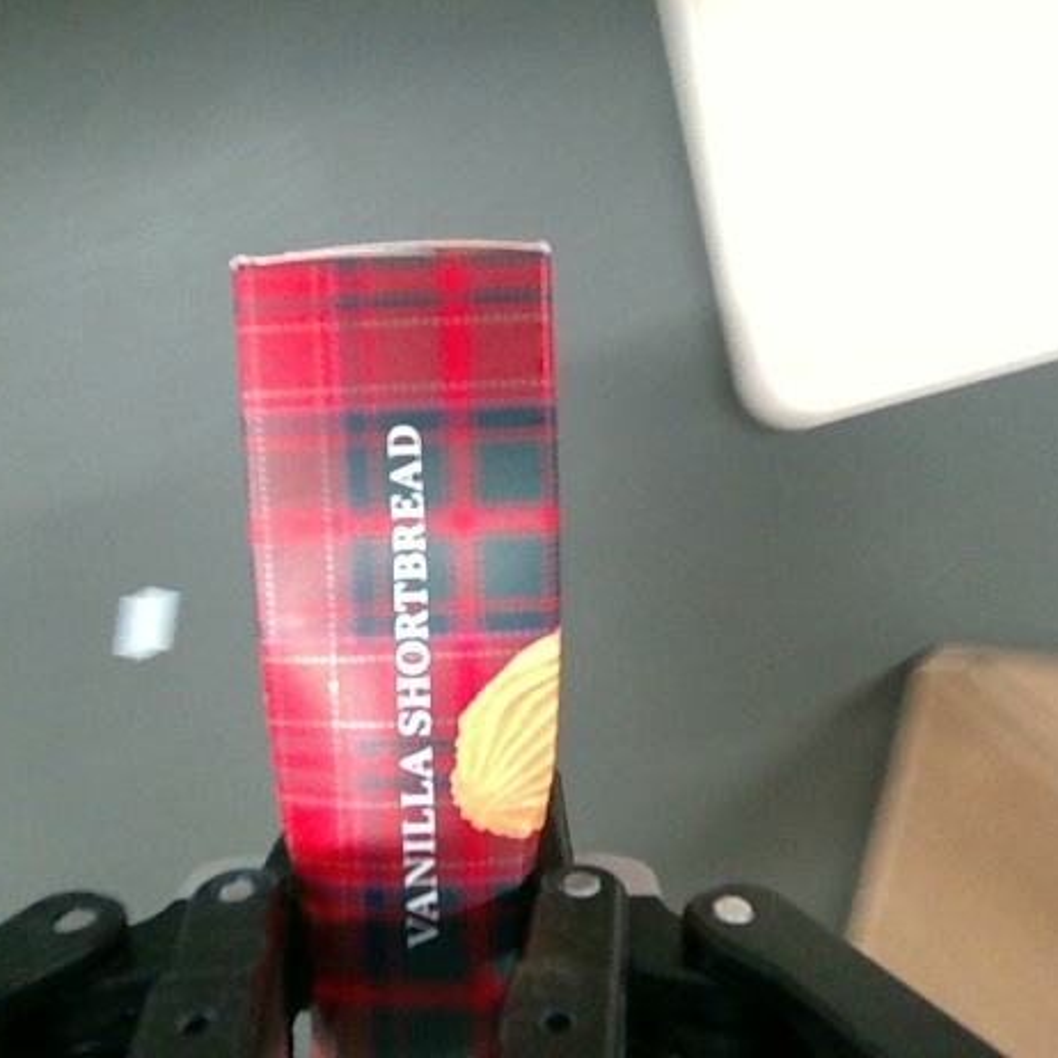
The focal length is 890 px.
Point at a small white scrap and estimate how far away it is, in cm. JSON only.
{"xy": [145, 621], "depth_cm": 49.6}
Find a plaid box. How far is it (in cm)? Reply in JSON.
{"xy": [404, 626], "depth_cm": 11.4}
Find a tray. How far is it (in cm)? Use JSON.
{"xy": [944, 166], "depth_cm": 44.0}
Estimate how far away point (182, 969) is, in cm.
9.6
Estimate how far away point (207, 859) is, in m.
0.540
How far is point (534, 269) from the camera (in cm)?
10.9
